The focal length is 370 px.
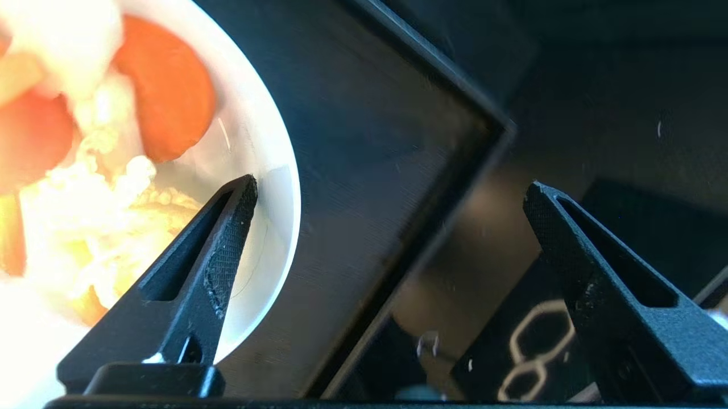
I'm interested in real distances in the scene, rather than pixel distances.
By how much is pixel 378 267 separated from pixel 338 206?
37mm

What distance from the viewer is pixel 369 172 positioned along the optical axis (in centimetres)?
15.7

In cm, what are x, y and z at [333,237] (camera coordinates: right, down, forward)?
(-1.4, 1.4, 16.1)

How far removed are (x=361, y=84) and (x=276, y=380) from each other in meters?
0.14

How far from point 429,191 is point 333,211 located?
0.04 meters

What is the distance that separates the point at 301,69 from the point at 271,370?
139mm

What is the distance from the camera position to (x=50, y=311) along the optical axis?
0.11 meters

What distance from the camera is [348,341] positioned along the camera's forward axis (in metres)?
0.18

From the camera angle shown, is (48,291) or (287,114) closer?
(48,291)

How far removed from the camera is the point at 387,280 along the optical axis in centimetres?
17.4

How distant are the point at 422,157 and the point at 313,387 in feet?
0.42

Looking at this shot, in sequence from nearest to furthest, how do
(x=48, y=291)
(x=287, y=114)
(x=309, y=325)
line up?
(x=48, y=291) → (x=287, y=114) → (x=309, y=325)

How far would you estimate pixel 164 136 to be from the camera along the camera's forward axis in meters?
0.11

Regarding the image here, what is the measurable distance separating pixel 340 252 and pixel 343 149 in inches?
1.81

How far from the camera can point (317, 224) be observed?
15.7cm

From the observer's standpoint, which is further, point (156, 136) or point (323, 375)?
point (323, 375)

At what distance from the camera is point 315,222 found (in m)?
0.16

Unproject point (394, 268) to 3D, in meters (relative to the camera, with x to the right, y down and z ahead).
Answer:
(0.013, 0.030, 0.174)

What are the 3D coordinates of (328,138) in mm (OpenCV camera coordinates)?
(-15, -27, 148)

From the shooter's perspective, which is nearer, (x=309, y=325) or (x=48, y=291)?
(x=48, y=291)

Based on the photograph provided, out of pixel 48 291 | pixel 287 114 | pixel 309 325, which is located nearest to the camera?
pixel 48 291

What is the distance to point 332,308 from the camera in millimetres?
173

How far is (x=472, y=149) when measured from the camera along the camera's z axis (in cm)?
16.5
